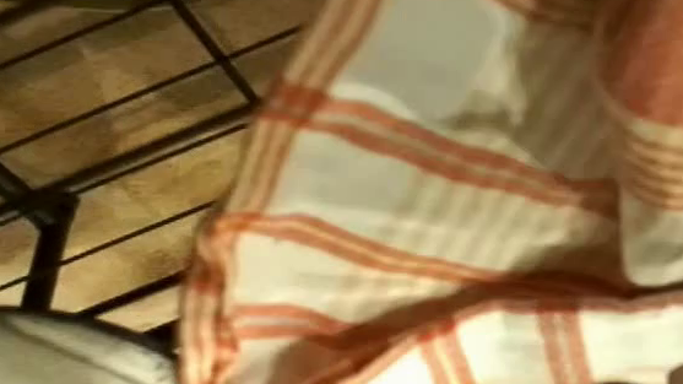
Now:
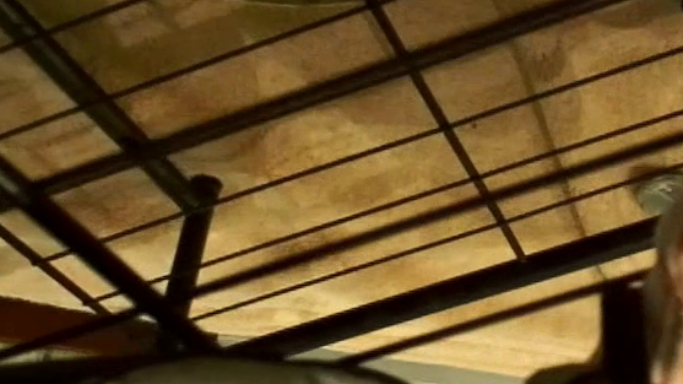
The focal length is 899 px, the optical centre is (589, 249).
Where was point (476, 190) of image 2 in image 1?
hidden
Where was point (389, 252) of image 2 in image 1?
hidden
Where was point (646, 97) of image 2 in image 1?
hidden
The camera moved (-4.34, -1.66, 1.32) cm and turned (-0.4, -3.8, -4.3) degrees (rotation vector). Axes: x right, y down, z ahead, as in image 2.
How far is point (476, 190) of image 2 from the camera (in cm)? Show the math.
Same point in image 1: hidden, so can't triangulate
Estimated depth ≈ 56.5 cm
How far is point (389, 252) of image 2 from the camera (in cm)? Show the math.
Same point in image 1: hidden, so can't triangulate
Estimated depth ≈ 59.8 cm
